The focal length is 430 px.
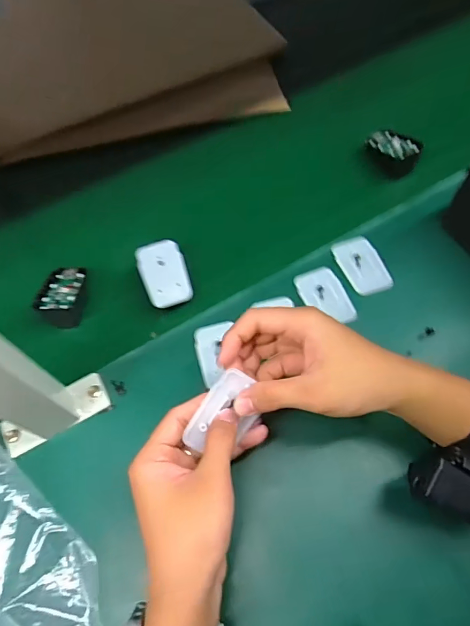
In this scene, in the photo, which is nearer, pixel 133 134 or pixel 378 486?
pixel 378 486

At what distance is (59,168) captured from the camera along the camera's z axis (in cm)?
74.1

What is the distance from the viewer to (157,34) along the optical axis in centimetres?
71.7

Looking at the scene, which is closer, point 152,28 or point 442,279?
point 442,279

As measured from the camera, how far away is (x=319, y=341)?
311 millimetres

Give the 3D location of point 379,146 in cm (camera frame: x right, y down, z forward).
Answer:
(18.6, -21.4, 55.2)

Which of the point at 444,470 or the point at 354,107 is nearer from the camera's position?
the point at 444,470

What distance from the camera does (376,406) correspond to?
31.4cm

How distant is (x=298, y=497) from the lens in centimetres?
37.6

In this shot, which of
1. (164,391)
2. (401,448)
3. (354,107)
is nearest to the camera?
(401,448)

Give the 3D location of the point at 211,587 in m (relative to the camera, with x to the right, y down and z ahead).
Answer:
(-0.015, 0.175, 0.274)

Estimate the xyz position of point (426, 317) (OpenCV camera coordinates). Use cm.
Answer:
(22.5, 0.5, 50.3)

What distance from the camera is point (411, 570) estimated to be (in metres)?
0.337

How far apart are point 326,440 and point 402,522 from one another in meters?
0.088

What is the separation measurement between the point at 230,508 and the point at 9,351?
0.196 m

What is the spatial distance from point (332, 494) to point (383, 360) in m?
0.137

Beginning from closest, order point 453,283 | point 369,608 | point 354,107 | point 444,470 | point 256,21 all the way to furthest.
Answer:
point 444,470 → point 369,608 → point 453,283 → point 354,107 → point 256,21

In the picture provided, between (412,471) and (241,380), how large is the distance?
0.145 metres

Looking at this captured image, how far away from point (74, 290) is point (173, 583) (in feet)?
1.004

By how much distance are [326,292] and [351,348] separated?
0.150 metres

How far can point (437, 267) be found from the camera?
489mm

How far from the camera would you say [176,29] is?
2.347ft

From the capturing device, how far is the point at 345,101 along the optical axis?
61.8 cm
